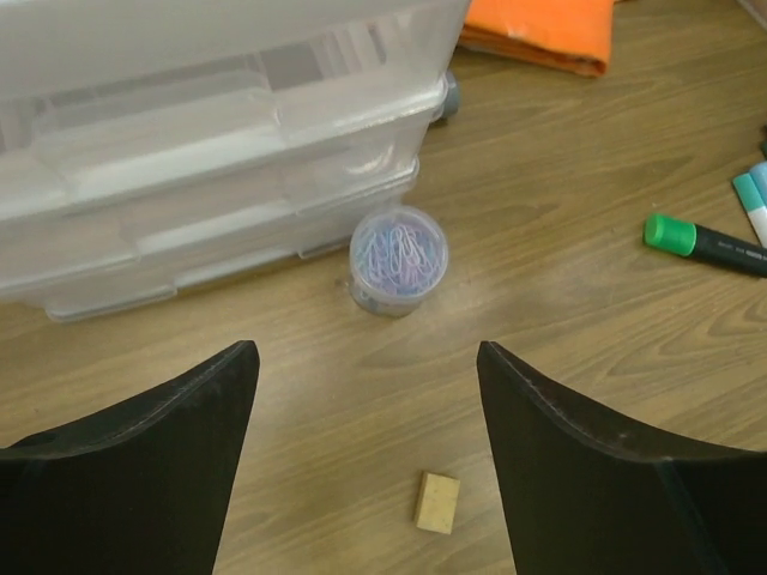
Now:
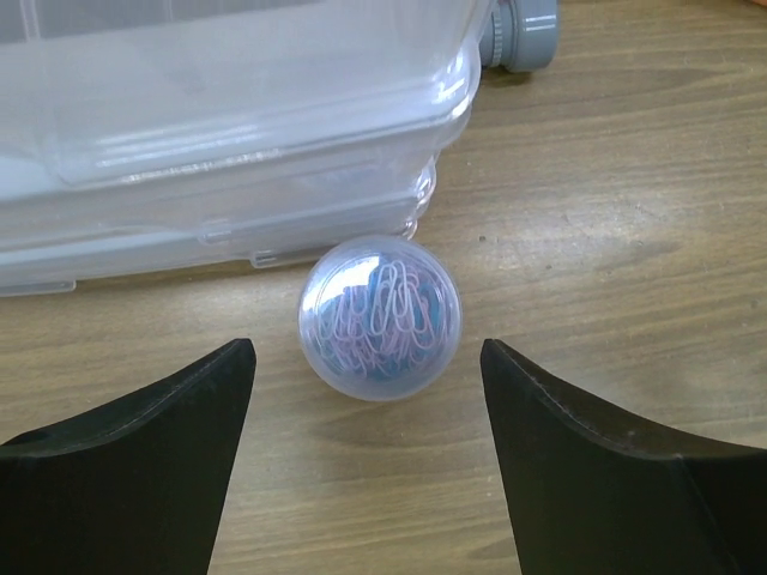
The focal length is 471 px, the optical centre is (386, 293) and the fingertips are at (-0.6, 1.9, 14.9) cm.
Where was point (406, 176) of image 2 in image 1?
[406, 160]
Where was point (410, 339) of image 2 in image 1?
[417, 271]
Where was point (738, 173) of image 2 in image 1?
[579, 158]
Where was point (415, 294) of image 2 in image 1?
[415, 243]
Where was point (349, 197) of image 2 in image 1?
[369, 179]
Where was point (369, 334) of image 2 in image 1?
[391, 275]
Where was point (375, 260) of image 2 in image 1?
[388, 224]
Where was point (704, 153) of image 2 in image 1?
[556, 151]
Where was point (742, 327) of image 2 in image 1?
[610, 245]
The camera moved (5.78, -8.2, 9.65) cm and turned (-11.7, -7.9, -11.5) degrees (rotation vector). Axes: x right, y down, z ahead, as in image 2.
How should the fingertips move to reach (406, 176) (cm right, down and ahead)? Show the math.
Match in image 1: (406, 160)
Lens distortion: small
With the camera's turn undone = (406, 160) rotated by (11.7, 7.9, 11.5) degrees = (516, 59)
Shift in y = 59 - 176 = -117 px
Pixels from centre = 59 - 293 = -234 px
Depth = (focal length * move down - pixels from centre * move ahead) / shift = (471 * (-8.2) - (-234) * 9.65) / (-117) = (-3862.2 - (-2258.1)) / (-117) = -1604.1 / (-117) = 13.7 cm
Right of the camera = (x - centre x) * depth / focal length = (406 - 386) * 13.7 / 471 = 0.6 cm
Down from the camera = (y - centre y) * depth / focal length = (176 - 293) * 13.7 / 471 = -3.4 cm
From the fingertips = (right, down, depth) - fingertips = (0.6, -3.4, 13.7) - (-0.6, 1.9, 14.9) = (1.2, -5.3, -1.2) cm
Would closing now pinch that exact spot? no
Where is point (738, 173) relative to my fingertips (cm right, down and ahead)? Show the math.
Match in image 1: (579, 158)
Lens distortion: small
With the camera's turn undone = (579, 158) rotated by (11.7, 7.9, 11.5) degrees = (718, 88)
Shift in y = 88 - 173 = -85 px
Pixels from centre = 88 - 293 = -205 px
Depth = (focal length * move down - pixels from centre * move ahead) / shift = (471 * (-8.2) - (-205) * 9.65) / (-85) = (-3862.2 - (-1978.25)) / (-85) = -1883.95 / (-85) = 22.2 cm
Right of the camera: about 16.9 cm
Down from the camera: about -5.7 cm
From the fingertips = (right, down, depth) - fingertips = (16.9, -5.7, 22.2) - (-0.6, 1.9, 14.9) = (17.5, -7.6, 7.3) cm
Would closing now pinch that exact spot? no
